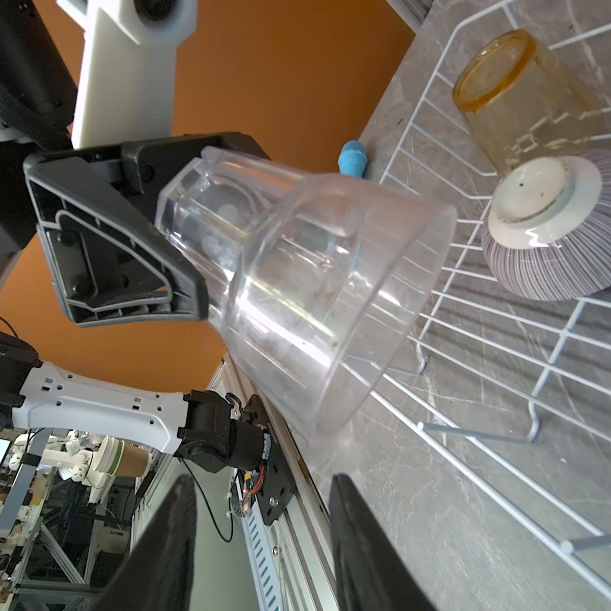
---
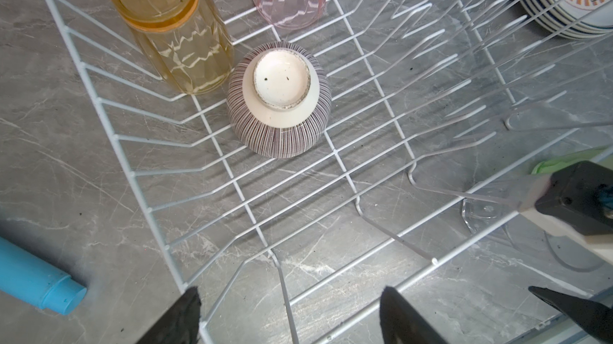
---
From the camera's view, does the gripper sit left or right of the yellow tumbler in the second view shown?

Right.

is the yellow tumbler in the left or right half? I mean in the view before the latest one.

Right.

